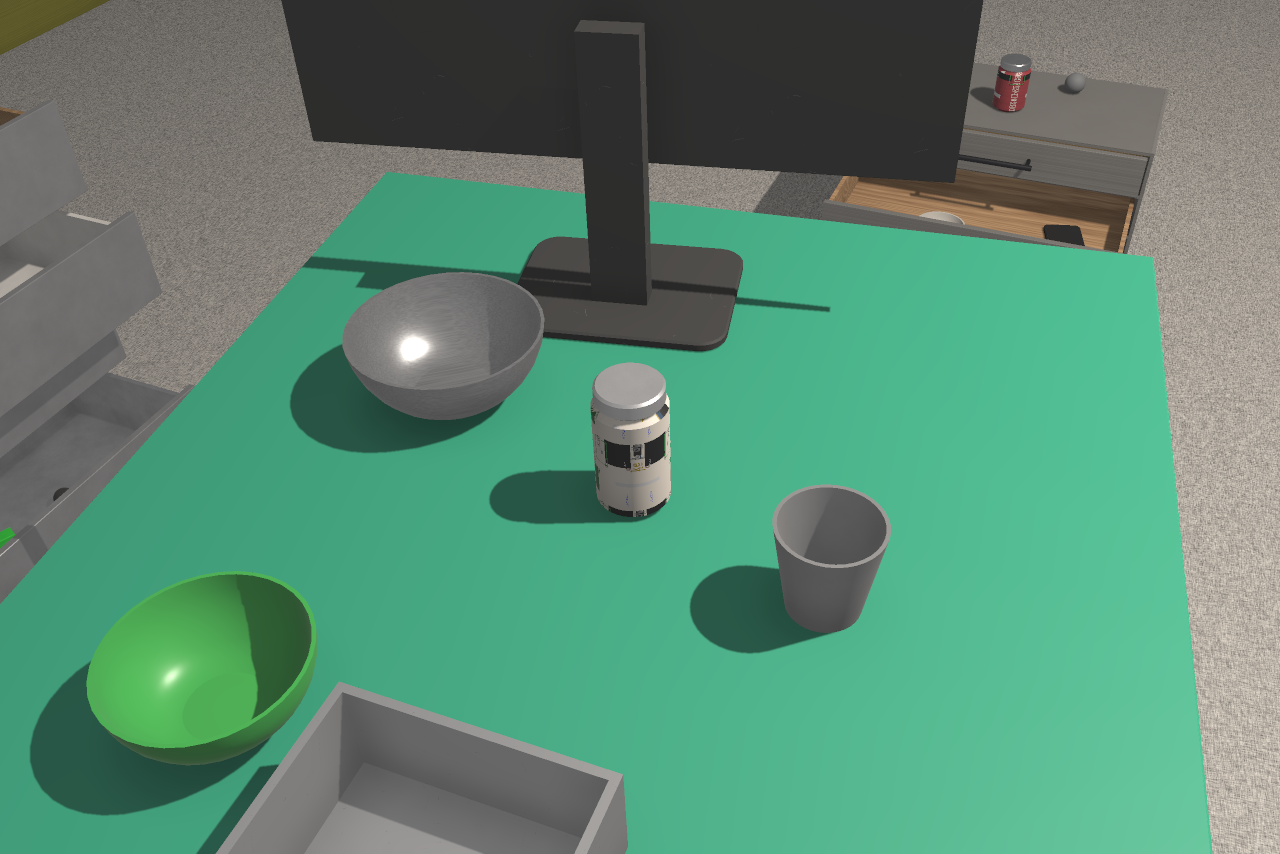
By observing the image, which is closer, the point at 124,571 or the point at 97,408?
the point at 124,571

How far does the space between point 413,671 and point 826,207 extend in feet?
5.366

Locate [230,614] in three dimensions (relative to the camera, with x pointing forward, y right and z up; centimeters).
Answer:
(83.7, -29.0, -13.3)

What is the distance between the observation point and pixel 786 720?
0.790 meters

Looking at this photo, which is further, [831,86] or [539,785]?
[831,86]

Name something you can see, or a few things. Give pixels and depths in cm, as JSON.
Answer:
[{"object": "jar", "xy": [631, 439], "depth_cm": 88.0}, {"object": "bowl", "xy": [445, 343], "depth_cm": 110.5}]

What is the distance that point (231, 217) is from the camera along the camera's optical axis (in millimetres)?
2977

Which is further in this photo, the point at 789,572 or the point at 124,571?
the point at 124,571

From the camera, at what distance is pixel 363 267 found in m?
1.236

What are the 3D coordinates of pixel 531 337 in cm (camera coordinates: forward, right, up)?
(106.3, -9.8, 8.1)

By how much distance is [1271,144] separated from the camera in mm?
3108

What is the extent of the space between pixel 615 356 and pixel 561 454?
5.64 inches

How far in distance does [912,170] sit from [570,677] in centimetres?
53.5

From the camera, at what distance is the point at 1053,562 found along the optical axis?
89.1 cm

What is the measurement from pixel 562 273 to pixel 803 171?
27.6 centimetres

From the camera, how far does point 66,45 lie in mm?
3866

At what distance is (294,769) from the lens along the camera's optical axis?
27.15 inches

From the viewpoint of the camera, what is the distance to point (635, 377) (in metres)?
0.890
